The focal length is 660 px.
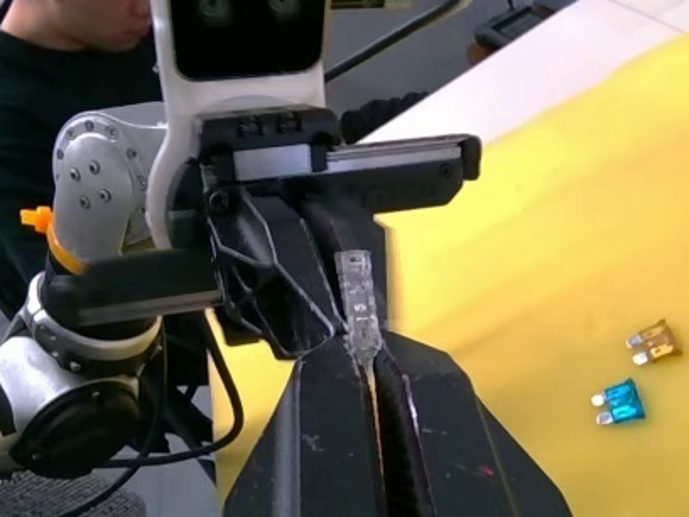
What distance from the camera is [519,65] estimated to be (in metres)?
0.572

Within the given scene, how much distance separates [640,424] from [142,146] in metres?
0.243

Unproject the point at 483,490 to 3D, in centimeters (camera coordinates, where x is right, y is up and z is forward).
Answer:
(1.3, -2.2, 6.2)

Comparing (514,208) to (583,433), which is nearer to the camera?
(583,433)

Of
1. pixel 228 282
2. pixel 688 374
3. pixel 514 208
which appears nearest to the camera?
pixel 228 282

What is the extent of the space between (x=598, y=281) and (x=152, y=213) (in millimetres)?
247

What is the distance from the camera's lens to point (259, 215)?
0.154m

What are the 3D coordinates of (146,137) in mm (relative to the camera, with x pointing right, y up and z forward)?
(-80, 49, 265)

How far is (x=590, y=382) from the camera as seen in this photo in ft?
1.036

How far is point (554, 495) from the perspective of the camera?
6.4cm

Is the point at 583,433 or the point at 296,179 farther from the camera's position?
the point at 583,433

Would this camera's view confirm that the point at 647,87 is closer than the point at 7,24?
Yes

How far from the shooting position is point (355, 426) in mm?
69

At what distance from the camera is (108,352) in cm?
32.3

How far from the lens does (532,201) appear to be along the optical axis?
431mm

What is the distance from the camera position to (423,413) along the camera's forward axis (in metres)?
0.070

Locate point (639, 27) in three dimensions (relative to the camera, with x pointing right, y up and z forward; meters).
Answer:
(0.220, 0.172, 0.514)

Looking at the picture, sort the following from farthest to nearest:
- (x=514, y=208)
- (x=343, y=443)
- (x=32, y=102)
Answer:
1. (x=32, y=102)
2. (x=514, y=208)
3. (x=343, y=443)

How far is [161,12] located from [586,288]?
0.268 metres

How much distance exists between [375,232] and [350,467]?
0.095m

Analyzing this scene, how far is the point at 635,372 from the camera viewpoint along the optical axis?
30.7cm

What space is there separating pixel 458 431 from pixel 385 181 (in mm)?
119

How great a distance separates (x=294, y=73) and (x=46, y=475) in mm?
264
